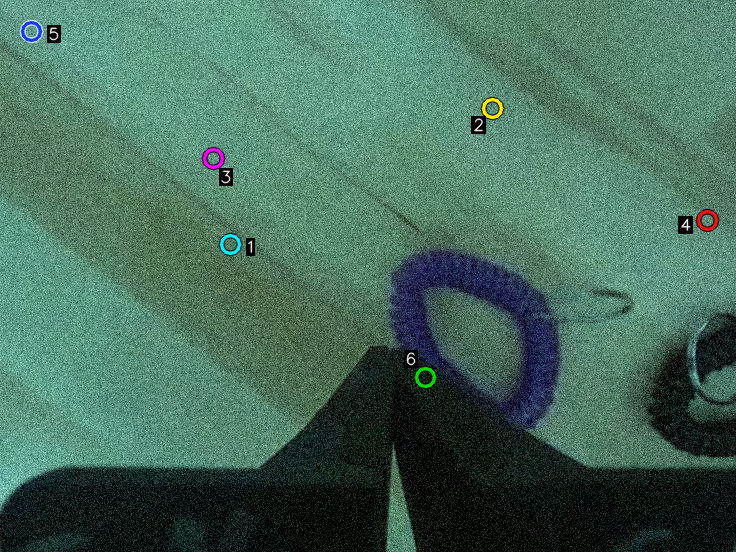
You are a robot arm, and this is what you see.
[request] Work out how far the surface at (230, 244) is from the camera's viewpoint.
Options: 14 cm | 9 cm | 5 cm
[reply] 14 cm
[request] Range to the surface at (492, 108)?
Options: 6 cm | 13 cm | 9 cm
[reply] 13 cm
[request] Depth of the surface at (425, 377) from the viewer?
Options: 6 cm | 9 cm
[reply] 9 cm
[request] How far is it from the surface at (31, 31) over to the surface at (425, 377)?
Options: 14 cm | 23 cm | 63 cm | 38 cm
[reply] 14 cm
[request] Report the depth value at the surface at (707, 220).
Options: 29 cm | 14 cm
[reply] 14 cm
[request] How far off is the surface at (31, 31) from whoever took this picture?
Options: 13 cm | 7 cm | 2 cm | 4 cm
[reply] 13 cm
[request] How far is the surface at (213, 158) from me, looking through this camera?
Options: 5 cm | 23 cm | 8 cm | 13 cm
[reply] 13 cm
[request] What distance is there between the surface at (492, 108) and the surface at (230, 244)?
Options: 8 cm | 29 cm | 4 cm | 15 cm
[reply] 8 cm
